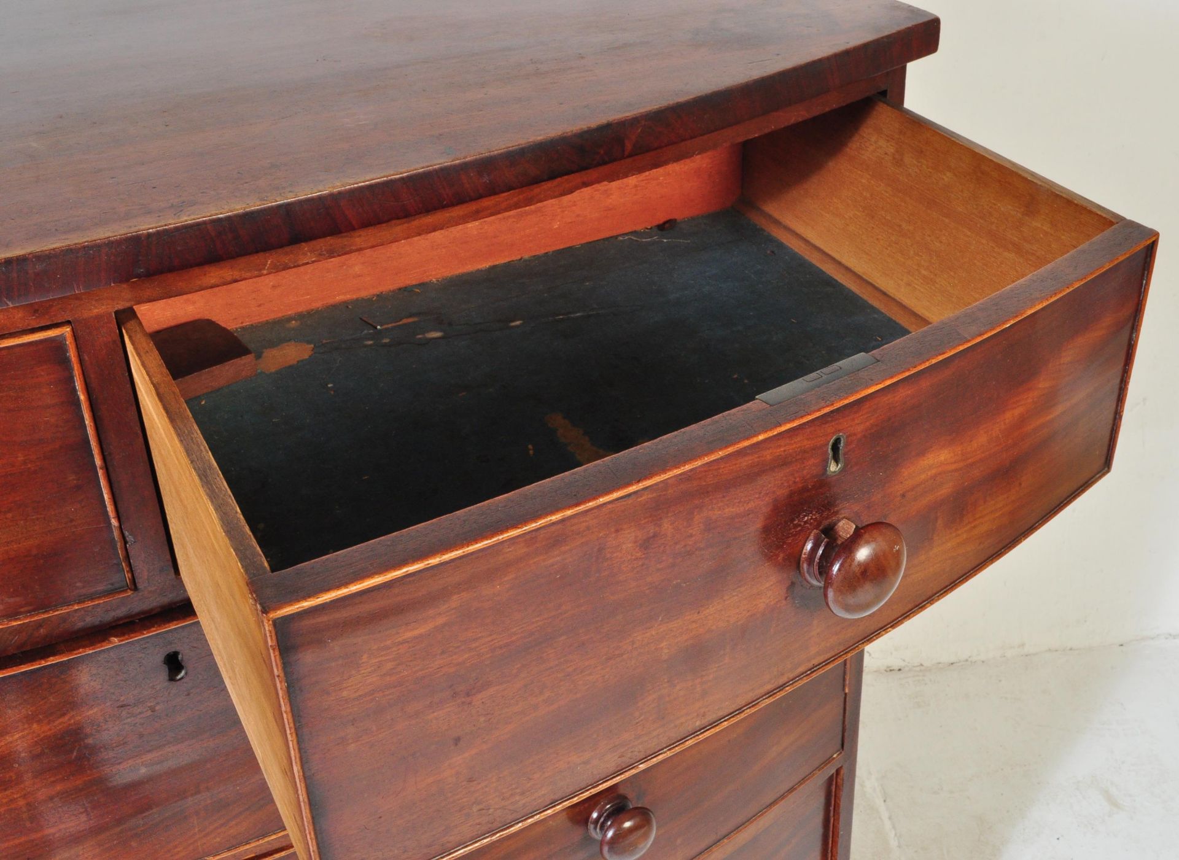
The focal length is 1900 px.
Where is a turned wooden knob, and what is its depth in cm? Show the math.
Location: (854, 566)
Endpoints: (802, 574), (904, 558)
Apparent span = sqrt((904 - 802)^2 + (574 - 558)^2) = 103 px
Actual span ≈ 5.0 cm
Distance from the camera = focal length * actual span / apparent span = 1900 * 5.0 / 103 = 92.2 cm
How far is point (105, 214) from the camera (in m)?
0.89
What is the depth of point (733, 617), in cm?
90.7
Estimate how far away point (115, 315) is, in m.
0.91
